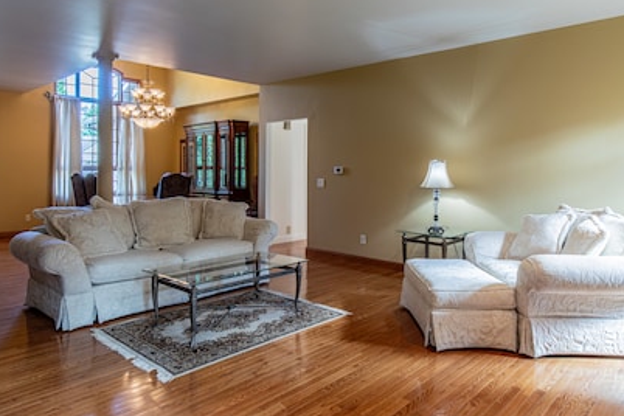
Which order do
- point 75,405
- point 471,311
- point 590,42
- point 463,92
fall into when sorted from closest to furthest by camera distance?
point 75,405 < point 471,311 < point 590,42 < point 463,92

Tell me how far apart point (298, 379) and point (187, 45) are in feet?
12.3

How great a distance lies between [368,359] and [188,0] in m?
3.10

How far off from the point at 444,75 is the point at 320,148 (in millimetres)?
2137

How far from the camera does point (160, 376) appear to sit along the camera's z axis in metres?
2.89

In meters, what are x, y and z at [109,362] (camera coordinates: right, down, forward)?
(-1.35, 1.01, 3.09)

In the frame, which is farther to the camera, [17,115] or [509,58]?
[17,115]

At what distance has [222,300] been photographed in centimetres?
439

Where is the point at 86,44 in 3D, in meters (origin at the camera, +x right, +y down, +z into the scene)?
(-2.54, -1.85, 4.87)

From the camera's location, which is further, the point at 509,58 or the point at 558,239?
the point at 509,58

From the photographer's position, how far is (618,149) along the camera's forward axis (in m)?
4.04

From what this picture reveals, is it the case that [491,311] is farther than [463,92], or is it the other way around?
[463,92]

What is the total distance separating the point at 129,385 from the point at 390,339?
72.6 inches

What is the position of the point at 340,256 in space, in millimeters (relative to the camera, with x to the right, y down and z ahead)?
(400, 663, 6409)

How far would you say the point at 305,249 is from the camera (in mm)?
7161

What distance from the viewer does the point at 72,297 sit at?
365 centimetres

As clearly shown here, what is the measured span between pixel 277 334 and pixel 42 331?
187 centimetres

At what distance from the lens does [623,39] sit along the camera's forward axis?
3947 mm

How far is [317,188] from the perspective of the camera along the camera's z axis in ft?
22.0

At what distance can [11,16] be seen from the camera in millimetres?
3949

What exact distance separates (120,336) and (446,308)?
2.45m

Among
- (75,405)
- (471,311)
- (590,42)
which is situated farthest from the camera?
(590,42)

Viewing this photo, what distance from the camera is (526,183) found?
4622 mm
